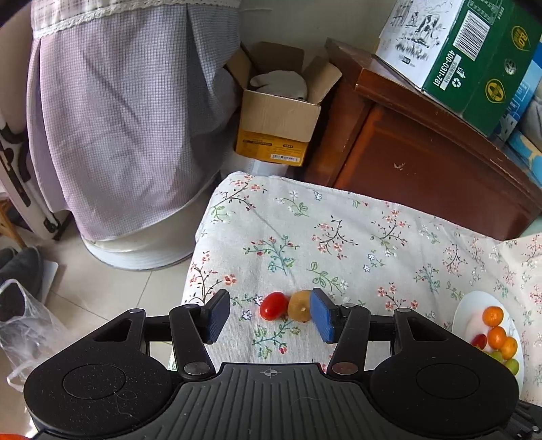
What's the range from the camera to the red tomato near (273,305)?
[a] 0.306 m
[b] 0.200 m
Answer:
[b] 0.200 m
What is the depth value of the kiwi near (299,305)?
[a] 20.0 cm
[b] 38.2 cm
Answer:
[a] 20.0 cm
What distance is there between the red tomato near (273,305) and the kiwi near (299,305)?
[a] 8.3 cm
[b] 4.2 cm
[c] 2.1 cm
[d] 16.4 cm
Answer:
[c] 2.1 cm
